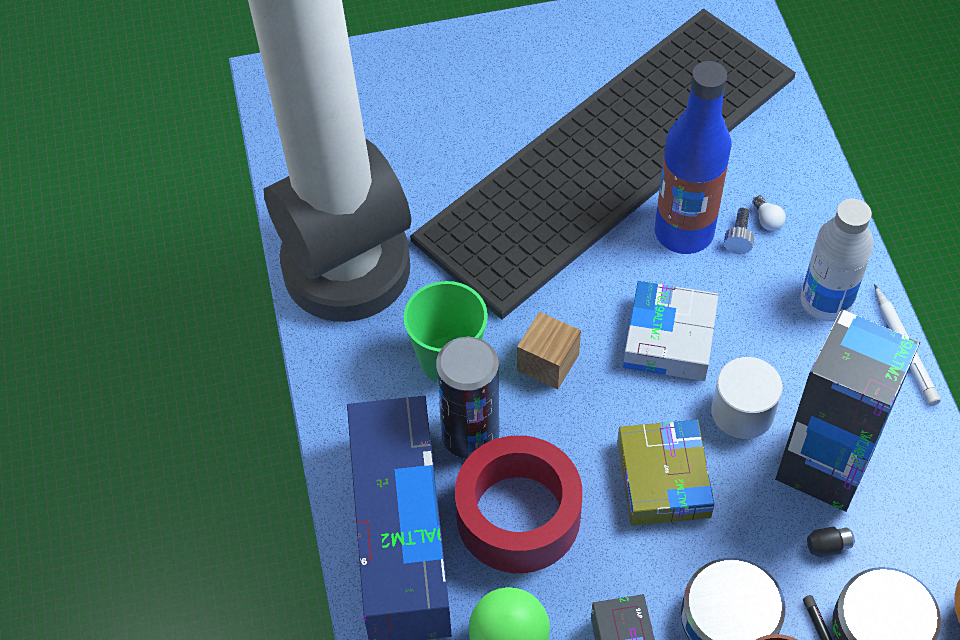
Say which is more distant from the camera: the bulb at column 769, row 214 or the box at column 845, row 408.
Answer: The bulb
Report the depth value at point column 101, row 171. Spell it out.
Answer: Two hundred fifty-nine centimetres
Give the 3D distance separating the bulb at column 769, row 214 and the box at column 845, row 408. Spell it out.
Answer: Thirty-three centimetres
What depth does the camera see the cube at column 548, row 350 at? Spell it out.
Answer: One hundred forty-three centimetres
